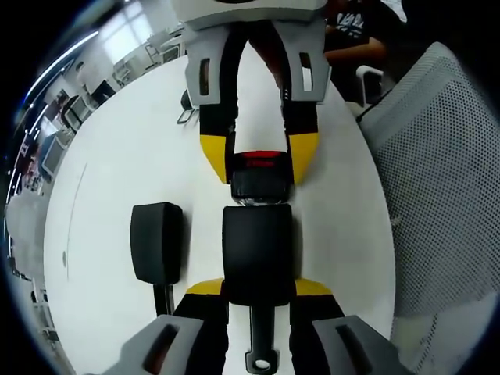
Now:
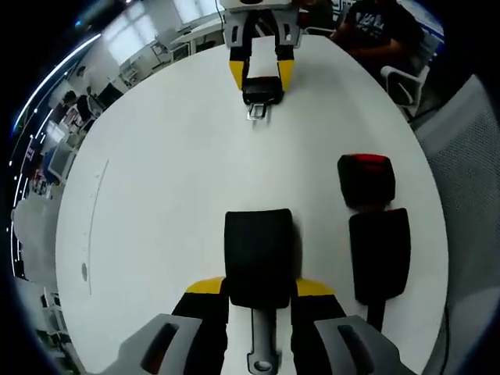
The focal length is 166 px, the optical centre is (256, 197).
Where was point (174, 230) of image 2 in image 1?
[115, 218]
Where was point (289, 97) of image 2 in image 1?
hidden
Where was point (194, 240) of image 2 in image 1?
[125, 225]
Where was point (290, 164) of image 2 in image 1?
[195, 162]
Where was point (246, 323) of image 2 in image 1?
[151, 299]
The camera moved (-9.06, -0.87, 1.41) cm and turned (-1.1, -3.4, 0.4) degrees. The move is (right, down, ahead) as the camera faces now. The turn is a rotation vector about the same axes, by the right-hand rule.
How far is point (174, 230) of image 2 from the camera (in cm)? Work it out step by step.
In image 1: (115, 218)
Lens distortion: too large to triangulate
Depth by eye ≈ 15.6 cm
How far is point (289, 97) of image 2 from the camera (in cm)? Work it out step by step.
In image 1: hidden, so can't triangulate
Depth by eye ≈ 19.5 cm
